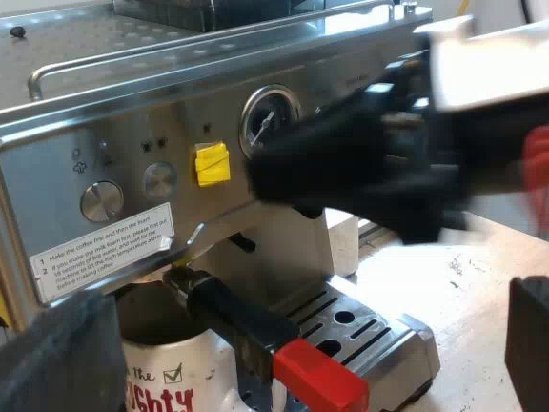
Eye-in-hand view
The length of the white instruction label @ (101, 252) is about 6.9 centimeters.
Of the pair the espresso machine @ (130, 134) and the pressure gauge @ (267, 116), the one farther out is the pressure gauge.
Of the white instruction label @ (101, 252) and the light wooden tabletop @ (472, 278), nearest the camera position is the white instruction label.
